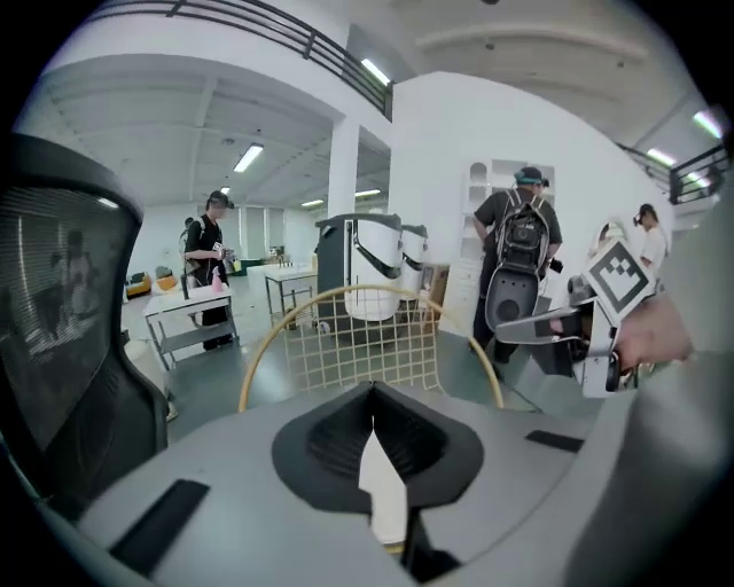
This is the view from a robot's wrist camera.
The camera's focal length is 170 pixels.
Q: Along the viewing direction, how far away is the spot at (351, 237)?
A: about 1.27 m
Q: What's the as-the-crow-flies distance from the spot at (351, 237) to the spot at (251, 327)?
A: about 1.86 m
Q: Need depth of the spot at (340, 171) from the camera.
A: about 1.68 m
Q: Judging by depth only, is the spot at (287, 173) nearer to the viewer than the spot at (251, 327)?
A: nope
